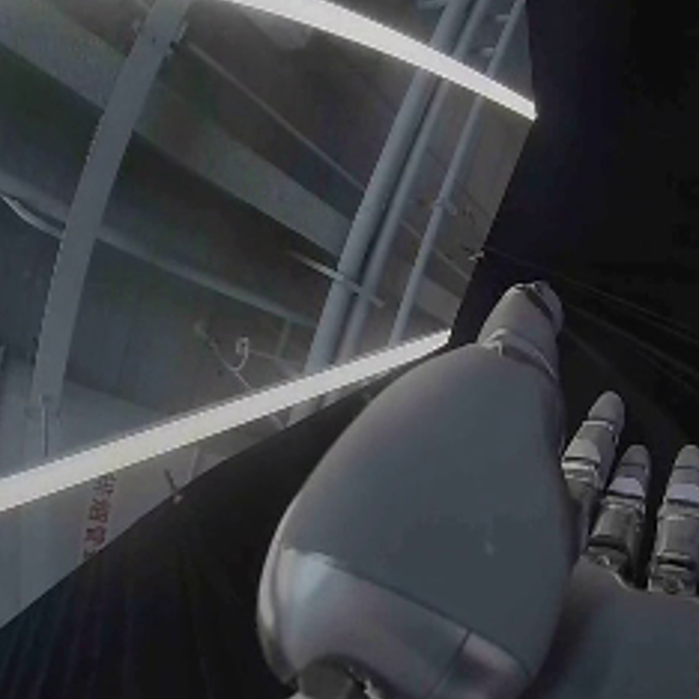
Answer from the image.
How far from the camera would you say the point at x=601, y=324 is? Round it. 1.0 metres
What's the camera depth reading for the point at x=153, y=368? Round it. 2.5 metres
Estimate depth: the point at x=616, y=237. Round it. 1.0 metres
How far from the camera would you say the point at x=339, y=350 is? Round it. 2.4 metres
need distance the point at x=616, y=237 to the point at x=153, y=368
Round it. 2.6 metres
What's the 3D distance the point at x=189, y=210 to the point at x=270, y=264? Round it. 0.6 metres
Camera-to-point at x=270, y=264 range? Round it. 2.6 metres
